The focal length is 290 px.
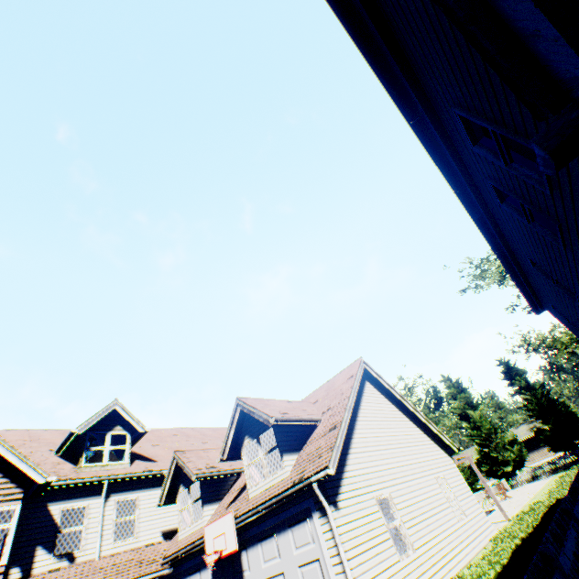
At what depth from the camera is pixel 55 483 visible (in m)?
11.7

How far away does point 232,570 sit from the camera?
9695 mm

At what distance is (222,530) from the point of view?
386 inches

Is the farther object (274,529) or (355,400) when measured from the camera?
(355,400)

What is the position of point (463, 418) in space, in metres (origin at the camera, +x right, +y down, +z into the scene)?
(22.90, 17.03, 38.61)

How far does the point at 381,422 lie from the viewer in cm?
1251

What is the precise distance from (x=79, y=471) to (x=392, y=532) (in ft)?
42.8

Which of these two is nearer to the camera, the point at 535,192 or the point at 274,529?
the point at 535,192

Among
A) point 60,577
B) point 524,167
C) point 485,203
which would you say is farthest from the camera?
point 60,577

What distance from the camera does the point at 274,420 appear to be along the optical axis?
31.7ft

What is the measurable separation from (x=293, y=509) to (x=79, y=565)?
29.5ft

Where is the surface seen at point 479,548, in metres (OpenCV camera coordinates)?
(7.28, 9.92, 11.21)

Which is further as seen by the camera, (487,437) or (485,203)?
(487,437)

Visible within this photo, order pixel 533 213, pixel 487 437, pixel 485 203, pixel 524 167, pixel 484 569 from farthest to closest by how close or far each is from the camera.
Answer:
pixel 487 437 → pixel 484 569 → pixel 485 203 → pixel 533 213 → pixel 524 167

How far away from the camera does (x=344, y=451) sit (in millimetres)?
9691

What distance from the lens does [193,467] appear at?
12.4m

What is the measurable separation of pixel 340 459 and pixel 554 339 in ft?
184

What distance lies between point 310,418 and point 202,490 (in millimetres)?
5832

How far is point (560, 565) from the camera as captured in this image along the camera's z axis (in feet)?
10.8

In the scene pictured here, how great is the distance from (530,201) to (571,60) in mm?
4746

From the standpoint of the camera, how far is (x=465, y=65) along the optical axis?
3.32m

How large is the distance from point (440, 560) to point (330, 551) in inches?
178

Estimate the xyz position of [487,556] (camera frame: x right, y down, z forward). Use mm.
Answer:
(6587, 8881, 9729)
